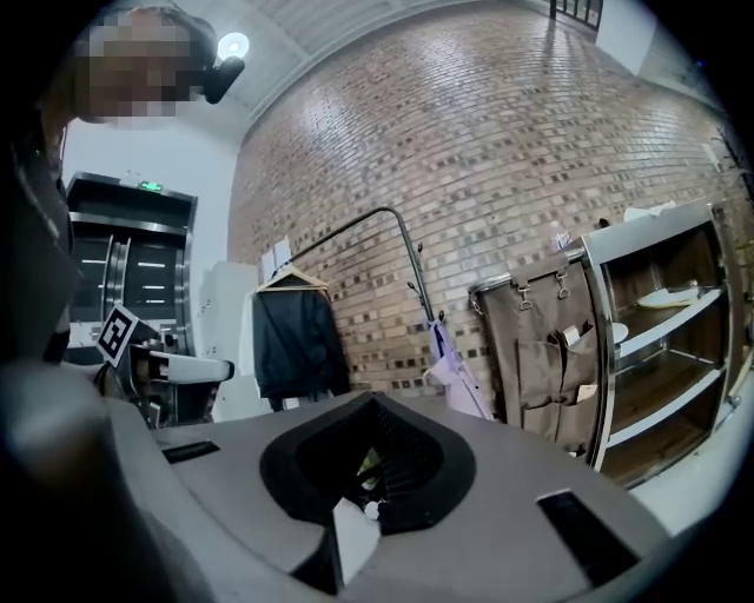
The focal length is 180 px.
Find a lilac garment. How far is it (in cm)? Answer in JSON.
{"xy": [451, 371], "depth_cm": 50.6}
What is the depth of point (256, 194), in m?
1.82
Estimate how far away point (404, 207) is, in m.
0.96
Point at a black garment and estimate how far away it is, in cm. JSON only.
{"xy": [299, 358], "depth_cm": 95.3}
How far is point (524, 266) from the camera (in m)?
0.35
